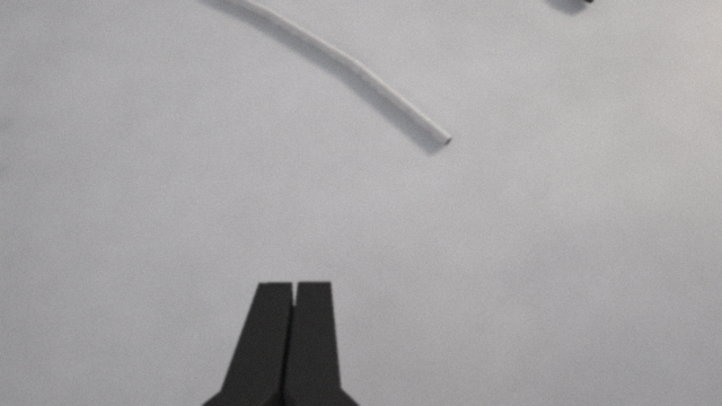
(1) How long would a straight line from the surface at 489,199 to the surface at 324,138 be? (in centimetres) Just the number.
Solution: 6.0
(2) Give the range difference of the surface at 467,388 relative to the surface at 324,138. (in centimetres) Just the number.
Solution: -3.9
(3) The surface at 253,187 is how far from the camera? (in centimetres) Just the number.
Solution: 17.3
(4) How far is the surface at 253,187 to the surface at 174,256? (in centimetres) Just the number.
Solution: 3.3
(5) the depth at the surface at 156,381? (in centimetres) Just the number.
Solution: 14.3
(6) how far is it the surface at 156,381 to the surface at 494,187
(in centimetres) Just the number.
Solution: 11.8
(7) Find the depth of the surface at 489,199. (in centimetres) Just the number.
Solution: 17.4
